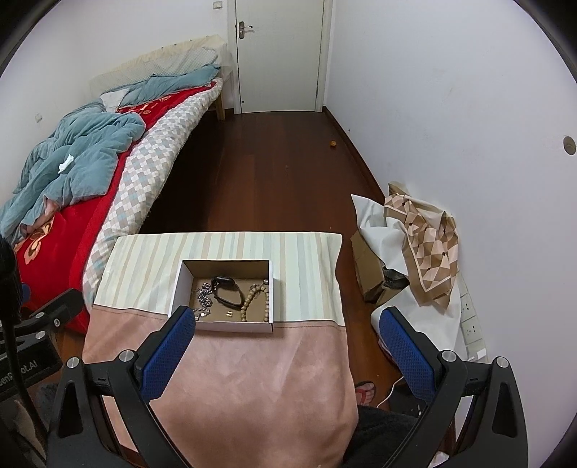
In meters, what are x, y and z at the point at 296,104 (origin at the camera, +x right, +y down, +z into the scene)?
(0.108, -1.504, 2.052)

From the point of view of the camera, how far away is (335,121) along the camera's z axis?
6.022 ft

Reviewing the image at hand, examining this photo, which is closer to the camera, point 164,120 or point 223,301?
point 223,301

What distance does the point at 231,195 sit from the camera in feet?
4.188

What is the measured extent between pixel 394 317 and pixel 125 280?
0.573 m

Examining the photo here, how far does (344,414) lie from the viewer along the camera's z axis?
1.012 ft

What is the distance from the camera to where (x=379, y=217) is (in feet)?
2.974

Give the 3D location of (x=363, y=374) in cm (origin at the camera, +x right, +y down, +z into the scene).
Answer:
(29.6, 50.3, 71.4)

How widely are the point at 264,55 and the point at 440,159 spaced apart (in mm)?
1904

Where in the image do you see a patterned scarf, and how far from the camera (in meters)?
[426,234], 0.694 meters

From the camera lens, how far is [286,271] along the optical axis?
479mm

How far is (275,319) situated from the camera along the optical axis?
1.361 feet

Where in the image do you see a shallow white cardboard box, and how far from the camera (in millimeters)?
[231, 327], 363 millimeters

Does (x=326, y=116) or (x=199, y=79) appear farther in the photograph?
(x=326, y=116)

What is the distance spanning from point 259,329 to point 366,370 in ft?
1.976

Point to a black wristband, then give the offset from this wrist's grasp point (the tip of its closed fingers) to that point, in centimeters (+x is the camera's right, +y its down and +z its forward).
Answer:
(227, 290), offset (-12.4, 5.9, 31.6)

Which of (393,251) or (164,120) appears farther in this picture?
(164,120)

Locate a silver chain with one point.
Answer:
[204,299]

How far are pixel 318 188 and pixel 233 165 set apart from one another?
2.038 feet

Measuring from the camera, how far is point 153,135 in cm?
80.5

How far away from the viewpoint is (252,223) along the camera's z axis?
115.4 cm
